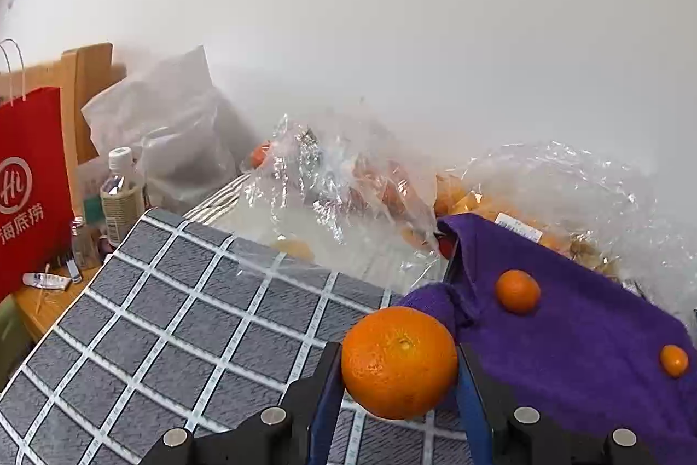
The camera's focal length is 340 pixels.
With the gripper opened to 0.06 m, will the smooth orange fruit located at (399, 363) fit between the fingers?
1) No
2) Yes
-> 2) Yes
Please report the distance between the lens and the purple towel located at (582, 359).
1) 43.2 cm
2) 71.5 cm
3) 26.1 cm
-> 3) 26.1 cm
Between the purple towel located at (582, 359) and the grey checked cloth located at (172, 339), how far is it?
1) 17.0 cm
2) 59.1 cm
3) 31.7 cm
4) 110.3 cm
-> 3) 31.7 cm
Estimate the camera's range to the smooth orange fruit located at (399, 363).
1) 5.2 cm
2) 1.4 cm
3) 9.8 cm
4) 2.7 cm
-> 3) 9.8 cm
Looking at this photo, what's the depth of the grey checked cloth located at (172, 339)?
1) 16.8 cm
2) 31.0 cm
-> 1) 16.8 cm
